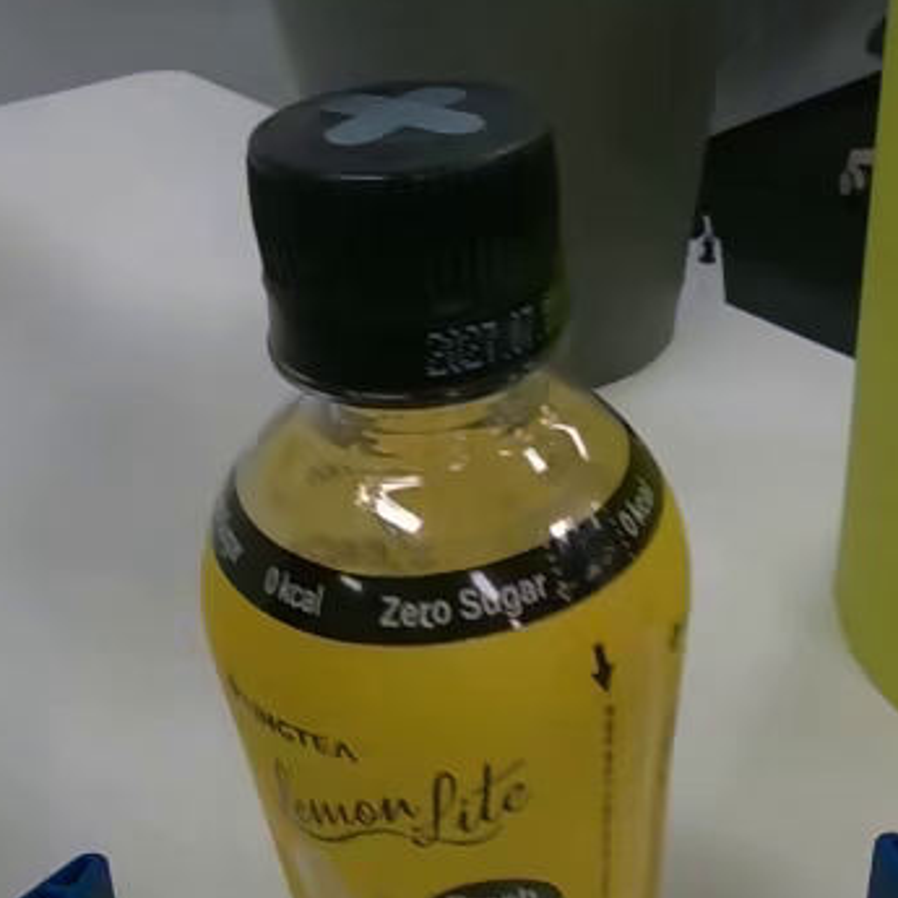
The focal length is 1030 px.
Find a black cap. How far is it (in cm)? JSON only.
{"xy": [383, 243], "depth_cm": 9.3}
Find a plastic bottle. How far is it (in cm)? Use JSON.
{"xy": [443, 631], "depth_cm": 10.8}
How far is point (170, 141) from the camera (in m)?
0.75
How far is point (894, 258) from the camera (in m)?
0.25
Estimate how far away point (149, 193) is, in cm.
67.5
